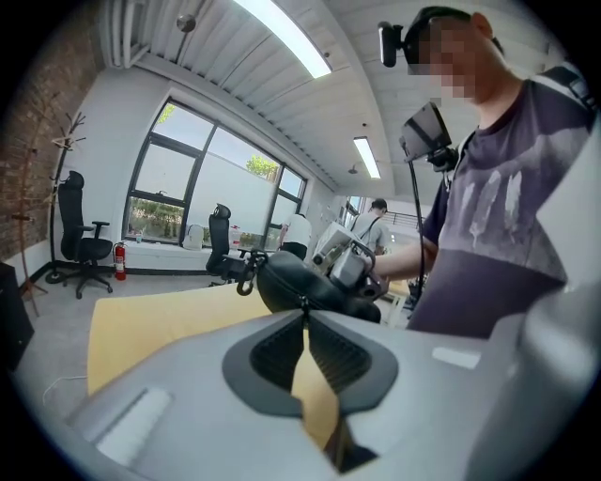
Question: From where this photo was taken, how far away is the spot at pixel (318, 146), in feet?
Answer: 8.3ft

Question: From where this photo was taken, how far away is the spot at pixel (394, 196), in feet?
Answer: 10.5ft

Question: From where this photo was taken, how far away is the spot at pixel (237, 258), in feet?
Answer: 4.4ft

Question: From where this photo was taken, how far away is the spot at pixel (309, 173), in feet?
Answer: 10.7ft

